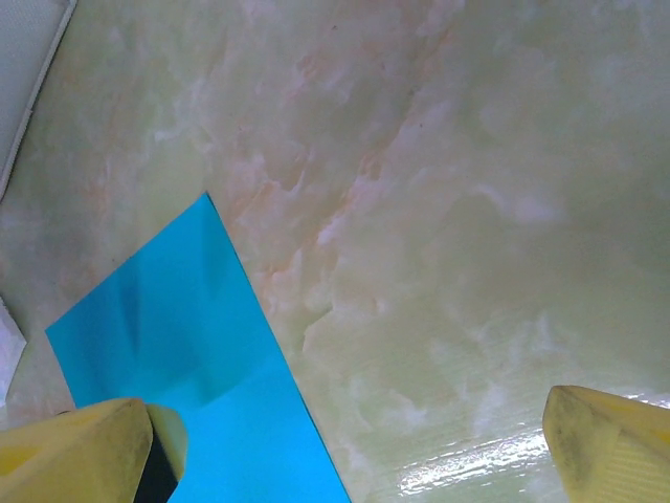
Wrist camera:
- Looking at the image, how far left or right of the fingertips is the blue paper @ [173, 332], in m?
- The left/right gap between the gripper fingers and the blue paper @ [173, 332] measures 0.092 meters to the left.
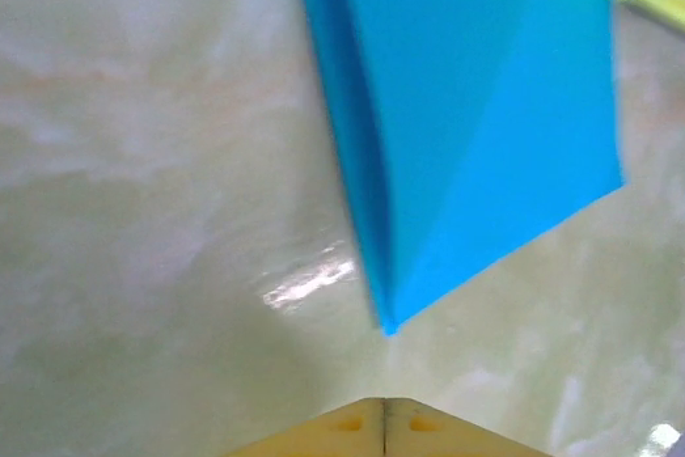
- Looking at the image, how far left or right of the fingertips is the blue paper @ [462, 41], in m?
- The left/right gap between the gripper fingers and the blue paper @ [462, 41] measures 0.016 meters to the right.
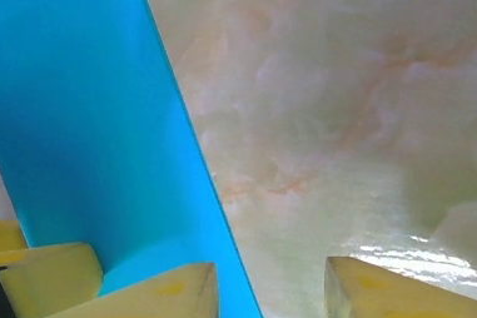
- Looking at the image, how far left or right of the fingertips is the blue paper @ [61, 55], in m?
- The left/right gap between the gripper fingers and the blue paper @ [61, 55] measures 0.067 meters to the left.
